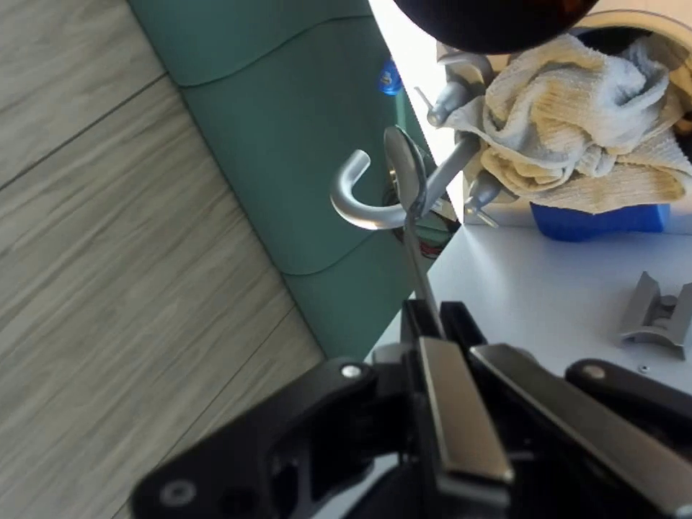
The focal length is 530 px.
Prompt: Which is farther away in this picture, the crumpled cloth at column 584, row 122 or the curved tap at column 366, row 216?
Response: the curved tap

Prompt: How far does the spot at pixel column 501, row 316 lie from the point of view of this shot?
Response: 0.505 m

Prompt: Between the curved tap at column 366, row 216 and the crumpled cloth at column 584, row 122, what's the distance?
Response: 0.184 m

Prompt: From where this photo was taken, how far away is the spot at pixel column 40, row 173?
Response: 1.354 m

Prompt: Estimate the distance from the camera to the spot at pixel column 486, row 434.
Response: 0.088 m

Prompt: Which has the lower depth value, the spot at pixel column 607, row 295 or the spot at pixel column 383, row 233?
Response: the spot at pixel column 607, row 295

